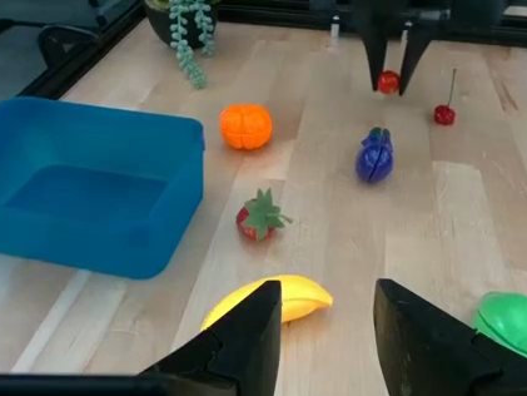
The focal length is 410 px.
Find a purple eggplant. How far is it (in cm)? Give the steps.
Position in the image: (374, 156)
Edge pixels: (357, 155), (392, 155)
Span in the image = 392 - 357 = 35 px
Actual span ≈ 3.1 cm
Depth = focal length * actual span / span in the image = 410 * 3.1 / 35 = 36.3 cm
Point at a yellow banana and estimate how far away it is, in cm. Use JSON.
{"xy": [299, 295], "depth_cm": 26.1}
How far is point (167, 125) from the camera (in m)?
0.339
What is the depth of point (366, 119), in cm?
45.4
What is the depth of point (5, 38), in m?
2.452
